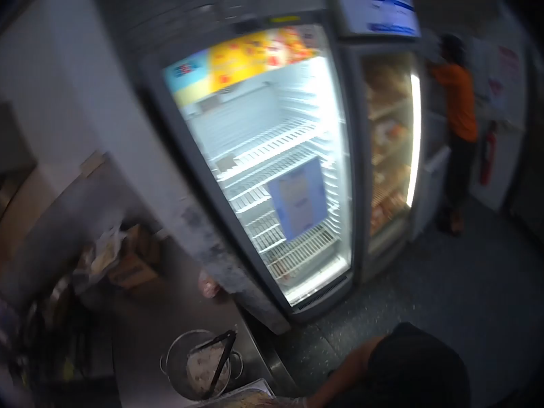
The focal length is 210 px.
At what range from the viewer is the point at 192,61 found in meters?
0.378

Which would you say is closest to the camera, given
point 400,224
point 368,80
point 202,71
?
point 202,71

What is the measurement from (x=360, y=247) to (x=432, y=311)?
3.068 feet

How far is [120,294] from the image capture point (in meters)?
1.024

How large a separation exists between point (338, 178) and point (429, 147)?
2.339ft

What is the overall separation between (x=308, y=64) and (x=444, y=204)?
1470 mm

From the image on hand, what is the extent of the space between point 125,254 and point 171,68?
922 millimetres

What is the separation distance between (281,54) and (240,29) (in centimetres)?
13.3

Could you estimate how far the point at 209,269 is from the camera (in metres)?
0.715

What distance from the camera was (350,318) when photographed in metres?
1.278

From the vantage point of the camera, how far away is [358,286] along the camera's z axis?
1.392 meters

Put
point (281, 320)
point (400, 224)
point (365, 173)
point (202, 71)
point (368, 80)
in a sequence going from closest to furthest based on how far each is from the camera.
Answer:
point (202, 71) → point (368, 80) → point (365, 173) → point (281, 320) → point (400, 224)

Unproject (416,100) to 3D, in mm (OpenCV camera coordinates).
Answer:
(790, -556, 826)

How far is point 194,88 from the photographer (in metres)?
0.410

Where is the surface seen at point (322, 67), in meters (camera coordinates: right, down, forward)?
(0.171, -0.443, 0.563)

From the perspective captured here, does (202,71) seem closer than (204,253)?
Yes

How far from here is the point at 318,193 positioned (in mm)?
752

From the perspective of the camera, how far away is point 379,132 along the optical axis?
73.9 cm

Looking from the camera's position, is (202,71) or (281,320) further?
(281,320)

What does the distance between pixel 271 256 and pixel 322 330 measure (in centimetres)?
69.3

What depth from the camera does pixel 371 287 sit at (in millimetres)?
1375

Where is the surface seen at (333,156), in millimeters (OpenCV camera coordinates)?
(252, -191, 809)
